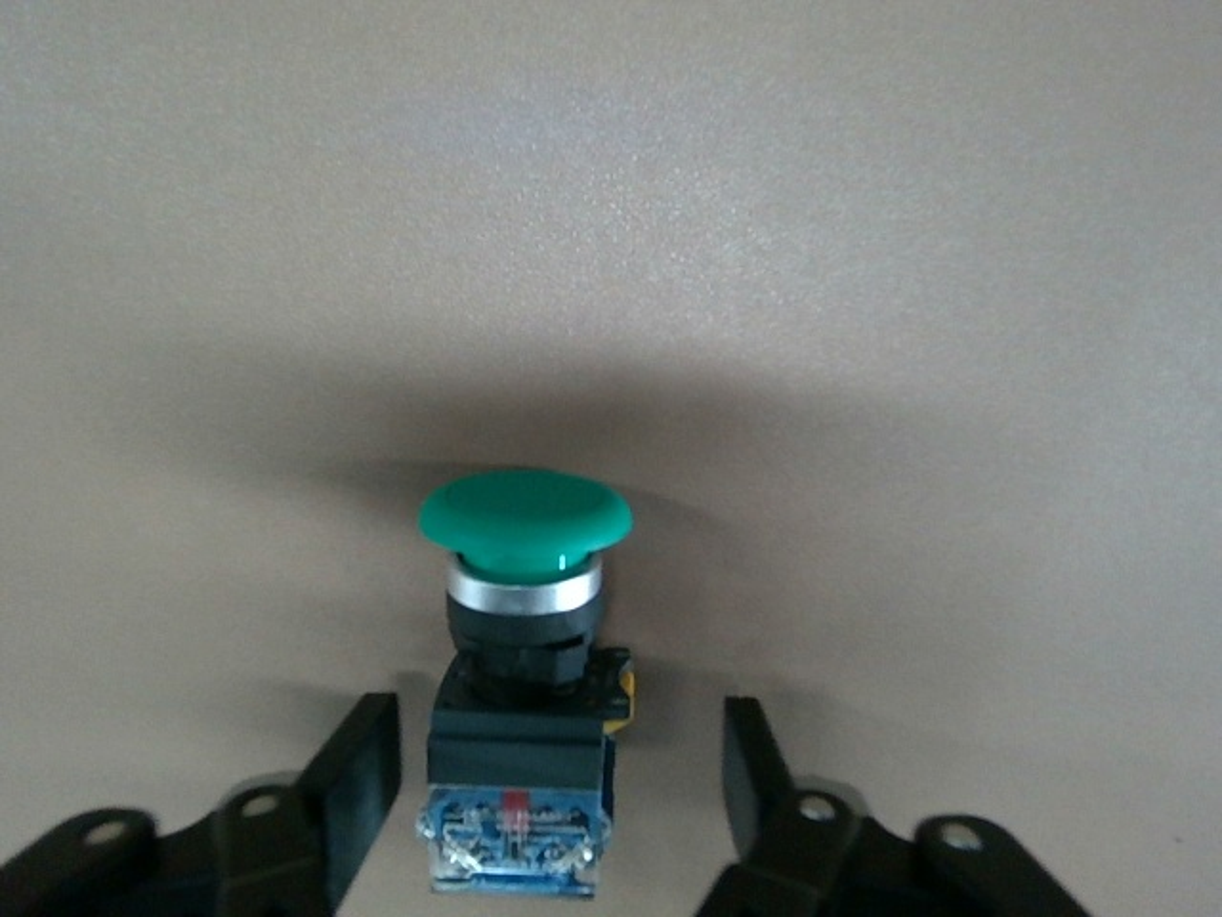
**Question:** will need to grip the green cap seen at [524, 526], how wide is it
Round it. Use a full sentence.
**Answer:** A grasp on the green cap seen at [524, 526] requires a jaw opening of about 4 centimetres.

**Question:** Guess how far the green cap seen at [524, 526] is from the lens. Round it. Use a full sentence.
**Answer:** In this image, the depth of the green cap seen at [524, 526] is roughly 13 centimetres.

